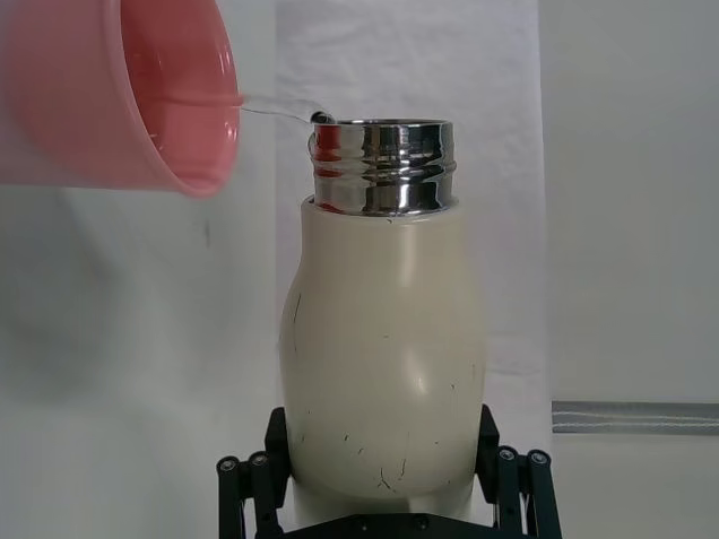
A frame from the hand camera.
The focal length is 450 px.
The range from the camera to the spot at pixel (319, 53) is 560 millimetres.
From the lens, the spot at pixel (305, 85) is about 560 millimetres away.
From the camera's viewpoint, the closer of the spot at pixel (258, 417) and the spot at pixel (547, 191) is the spot at pixel (258, 417).
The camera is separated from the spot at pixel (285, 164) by 557 millimetres.
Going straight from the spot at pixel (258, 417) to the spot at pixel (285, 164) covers 305 millimetres.
